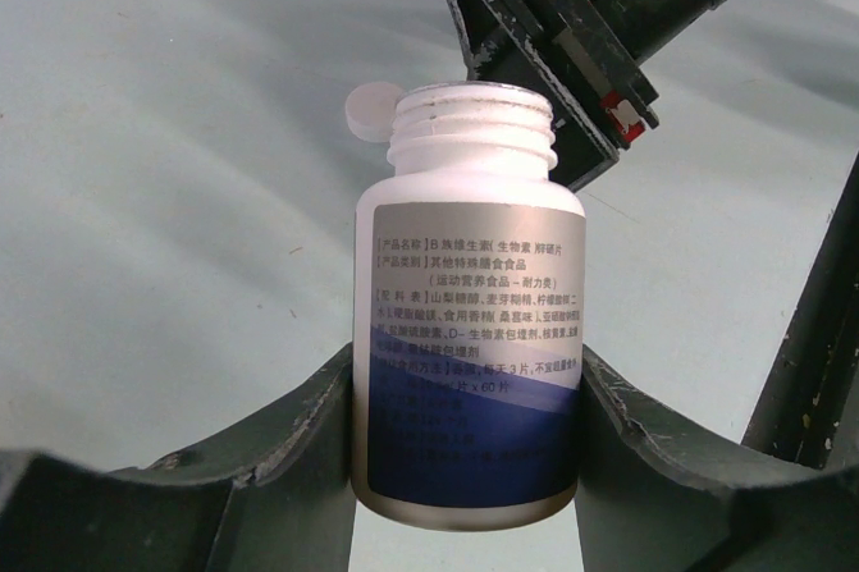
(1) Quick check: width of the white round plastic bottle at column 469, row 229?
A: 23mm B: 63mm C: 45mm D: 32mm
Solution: C
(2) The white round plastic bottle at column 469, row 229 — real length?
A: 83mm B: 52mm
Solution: A
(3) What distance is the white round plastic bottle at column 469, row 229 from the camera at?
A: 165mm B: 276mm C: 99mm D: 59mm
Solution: C
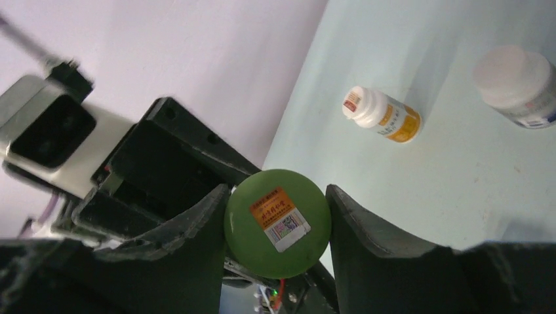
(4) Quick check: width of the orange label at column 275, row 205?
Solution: 12mm
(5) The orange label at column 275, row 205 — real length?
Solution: 18mm
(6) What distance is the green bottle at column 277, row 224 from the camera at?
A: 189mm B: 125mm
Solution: B
